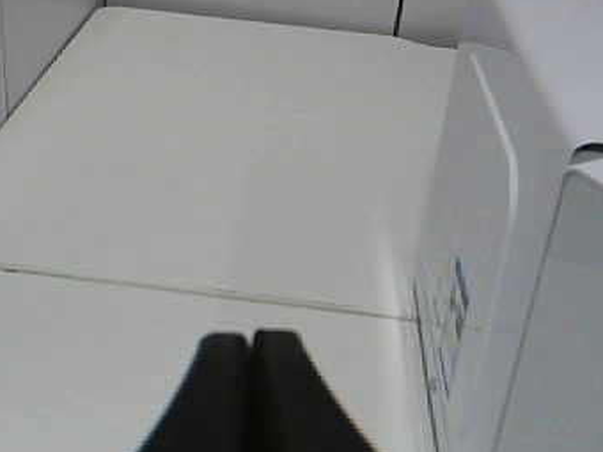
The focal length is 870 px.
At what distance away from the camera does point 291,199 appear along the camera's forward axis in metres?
0.751

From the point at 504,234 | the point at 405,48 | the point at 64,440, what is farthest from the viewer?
the point at 405,48

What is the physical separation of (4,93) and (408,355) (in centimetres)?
44.4

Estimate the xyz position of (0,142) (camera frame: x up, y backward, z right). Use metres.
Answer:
(0.075, -0.774, -0.272)

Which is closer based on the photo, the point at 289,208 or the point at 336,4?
the point at 289,208

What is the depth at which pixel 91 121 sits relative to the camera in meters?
0.827

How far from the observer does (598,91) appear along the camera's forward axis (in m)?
0.349

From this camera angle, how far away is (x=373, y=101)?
0.936 m

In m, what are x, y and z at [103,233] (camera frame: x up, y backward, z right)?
(-0.006, -0.675, -0.154)

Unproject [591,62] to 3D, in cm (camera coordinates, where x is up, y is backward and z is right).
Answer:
(6.9, -37.7, 12.2)

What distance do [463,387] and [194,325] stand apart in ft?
0.690

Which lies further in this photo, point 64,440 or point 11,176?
point 11,176

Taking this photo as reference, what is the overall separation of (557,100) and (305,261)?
0.354m

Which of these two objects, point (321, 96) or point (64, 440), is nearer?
point (64, 440)

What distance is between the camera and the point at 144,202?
2.359 feet

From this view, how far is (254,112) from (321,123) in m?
0.070

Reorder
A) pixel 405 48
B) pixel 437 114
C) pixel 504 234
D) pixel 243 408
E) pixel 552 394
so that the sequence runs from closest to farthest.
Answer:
1. pixel 243 408
2. pixel 552 394
3. pixel 504 234
4. pixel 437 114
5. pixel 405 48

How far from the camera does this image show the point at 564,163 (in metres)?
0.313

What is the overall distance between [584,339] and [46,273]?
0.418 metres

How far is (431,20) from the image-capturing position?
1.083 metres

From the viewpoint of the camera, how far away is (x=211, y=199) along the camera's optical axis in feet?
2.416

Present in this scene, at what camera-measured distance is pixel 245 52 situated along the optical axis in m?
1.016

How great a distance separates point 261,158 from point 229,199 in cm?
8.0
